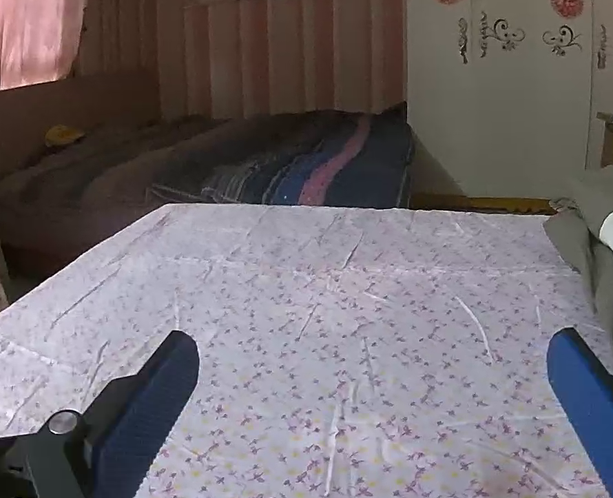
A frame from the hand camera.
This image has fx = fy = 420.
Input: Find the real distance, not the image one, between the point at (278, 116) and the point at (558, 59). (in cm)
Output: It comes to 199.1cm.
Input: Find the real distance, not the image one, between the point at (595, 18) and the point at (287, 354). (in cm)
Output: It comes to 278.9cm.
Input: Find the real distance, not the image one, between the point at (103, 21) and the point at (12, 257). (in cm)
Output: It comes to 201.6cm.
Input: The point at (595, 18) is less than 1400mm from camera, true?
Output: no
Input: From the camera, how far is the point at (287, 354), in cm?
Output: Roughly 29.8cm from the viewpoint.
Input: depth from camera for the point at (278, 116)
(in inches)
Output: Its depth is about 119.5in.
